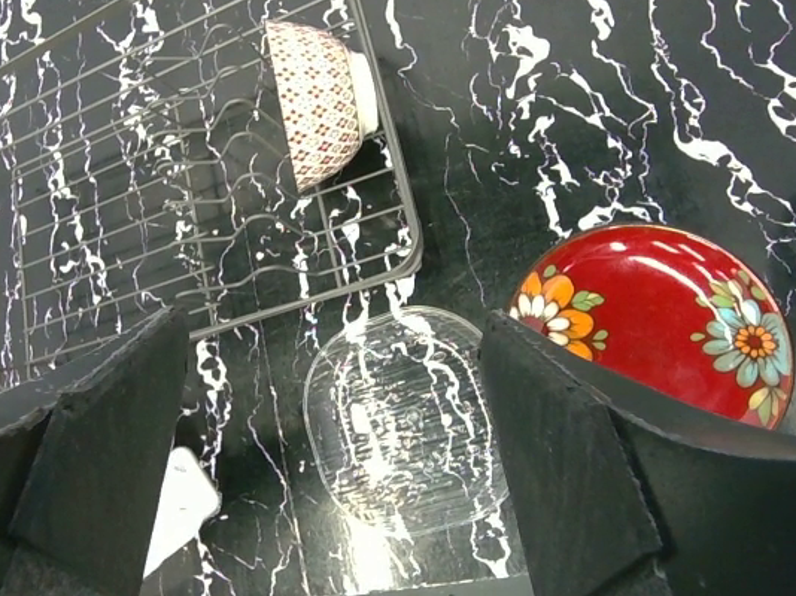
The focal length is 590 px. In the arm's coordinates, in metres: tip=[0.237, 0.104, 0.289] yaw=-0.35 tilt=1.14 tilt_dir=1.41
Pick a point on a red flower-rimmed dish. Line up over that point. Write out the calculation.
Red flower-rimmed dish: pixel (665, 318)
Where the gripper would land: (492, 361)
Gap right in the picture ≈ 0.109 m
Gap up in the picture ≈ 0.023 m
Picture right, in the arm's axes = (cos(yaw), sin(yaw)) = (cos(-0.35), sin(-0.35)) = (0.939, -0.343)
Picture up, in the arm's axes = (-sin(yaw), cos(yaw)) = (0.343, 0.939)
Move = gap right × picture right + gap up × picture up = 0.109 × (0.939, -0.343) + 0.023 × (0.343, 0.939) = (0.110, -0.016) m
New position = tip + move = (0.237, 0.104) + (0.110, -0.016) = (0.347, 0.088) m
Distance to move = √(0.110² + (-0.016)²) = 0.111 m
Lined up to begin with (within 0.02 m)? 0.111 ≥ 0.02, so no
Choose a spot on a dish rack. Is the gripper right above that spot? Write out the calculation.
Dish rack: pixel (137, 204)
Where the gripper would land: (492, 361)
Gap right in the picture ≈ -0.303 m
Gap up in the picture ≈ 0.148 m
Picture right, in the arm's axes = (cos(yaw), sin(yaw)) = (cos(-0.35), sin(-0.35)) = (0.939, -0.343)
Picture up, in the arm's axes = (-sin(yaw), cos(yaw)) = (0.343, 0.939)
Move = gap right × picture right + gap up × picture up = -0.303 × (0.939, -0.343) + 0.148 × (0.343, 0.939) = (-0.234, 0.243) m
New position = tip + move = (0.237, 0.104) + (-0.234, 0.243) = (0.003, 0.347) m
Distance to move = √((-0.234)² + 0.243²) = 0.337 m
Lined up (within 0.02 m)? 0.337 ≥ 0.02, so no
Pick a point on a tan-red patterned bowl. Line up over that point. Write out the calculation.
Tan-red patterned bowl: pixel (318, 105)
Where the gripper would land: (492, 361)
Gap right in the picture ≈ -0.074 m
Gap up in the picture ≈ 0.151 m
Picture right, in the arm's axes = (cos(yaw), sin(yaw)) = (cos(-0.35), sin(-0.35)) = (0.939, -0.343)
Picture up, in the arm's axes = (-sin(yaw), cos(yaw)) = (0.343, 0.939)
Move = gap right × picture right + gap up × picture up = -0.074 × (0.939, -0.343) + 0.151 × (0.343, 0.939) = (-0.018, 0.167) m
New position = tip + move = (0.237, 0.104) + (-0.018, 0.167) = (0.219, 0.271) m
Distance to move = √((-0.018)² + 0.167²) = 0.168 m
Lined up to begin with (within 0.02 m)? 0.168 ≥ 0.02, so no
